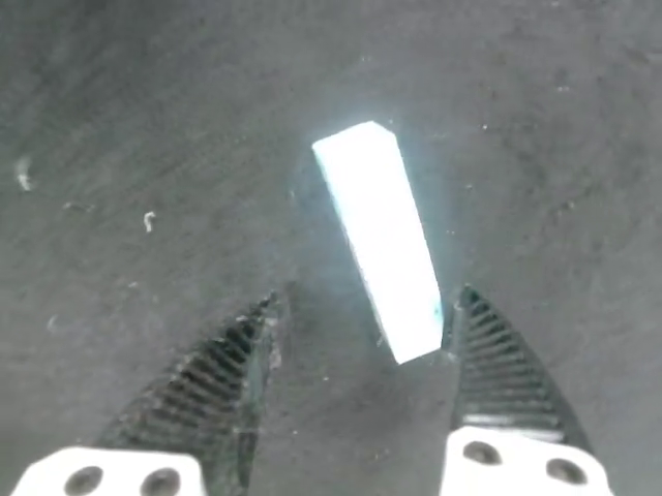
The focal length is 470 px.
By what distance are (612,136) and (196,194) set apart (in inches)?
4.45

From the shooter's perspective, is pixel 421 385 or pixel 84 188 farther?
pixel 421 385

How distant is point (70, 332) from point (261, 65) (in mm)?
87

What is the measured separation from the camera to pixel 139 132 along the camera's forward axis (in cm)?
11.0

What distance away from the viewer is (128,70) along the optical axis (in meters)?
0.10

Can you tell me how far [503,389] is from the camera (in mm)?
94

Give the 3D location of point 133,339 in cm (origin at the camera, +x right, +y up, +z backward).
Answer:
(-5.8, -2.5, -13.1)

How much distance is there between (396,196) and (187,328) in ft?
0.23

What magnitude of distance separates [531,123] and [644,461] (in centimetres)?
15.5

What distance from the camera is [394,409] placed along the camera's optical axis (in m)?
0.16

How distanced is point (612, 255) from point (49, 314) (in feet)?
0.54

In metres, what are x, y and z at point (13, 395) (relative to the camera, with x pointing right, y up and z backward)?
(-0.092, -0.041, -0.131)

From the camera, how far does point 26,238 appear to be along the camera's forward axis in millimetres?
114

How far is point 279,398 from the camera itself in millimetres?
148

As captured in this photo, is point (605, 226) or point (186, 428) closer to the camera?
point (186, 428)

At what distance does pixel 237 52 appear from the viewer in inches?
4.17

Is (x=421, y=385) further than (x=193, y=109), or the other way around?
(x=421, y=385)

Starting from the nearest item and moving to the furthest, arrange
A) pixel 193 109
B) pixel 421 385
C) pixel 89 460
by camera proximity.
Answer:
pixel 89 460 → pixel 193 109 → pixel 421 385

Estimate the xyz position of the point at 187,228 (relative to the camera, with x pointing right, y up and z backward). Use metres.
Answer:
(-0.040, 0.005, -0.121)

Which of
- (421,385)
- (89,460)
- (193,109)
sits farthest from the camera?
(421,385)

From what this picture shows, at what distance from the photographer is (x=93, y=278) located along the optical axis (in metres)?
0.12

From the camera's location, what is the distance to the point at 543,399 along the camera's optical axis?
0.298 ft
